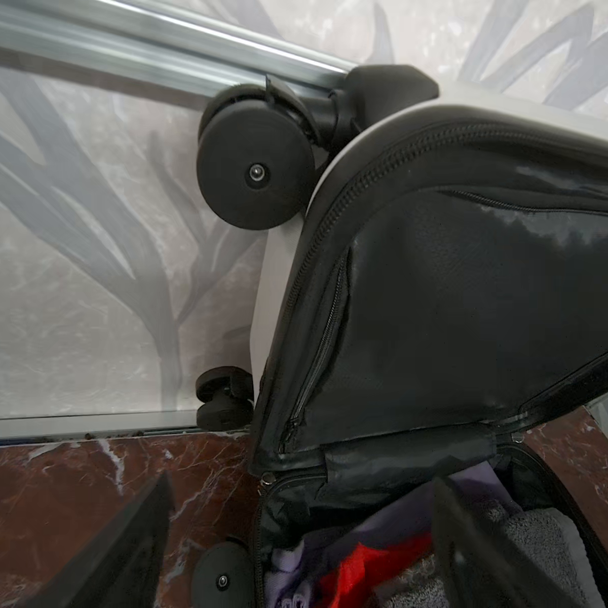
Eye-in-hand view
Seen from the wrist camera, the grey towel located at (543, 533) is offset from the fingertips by 245 mm right.
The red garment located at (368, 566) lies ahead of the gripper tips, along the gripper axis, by 121 mm.
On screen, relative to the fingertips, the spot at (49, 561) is lower.
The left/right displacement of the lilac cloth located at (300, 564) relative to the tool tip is 2 mm right.
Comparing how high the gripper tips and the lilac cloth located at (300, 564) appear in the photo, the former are higher.
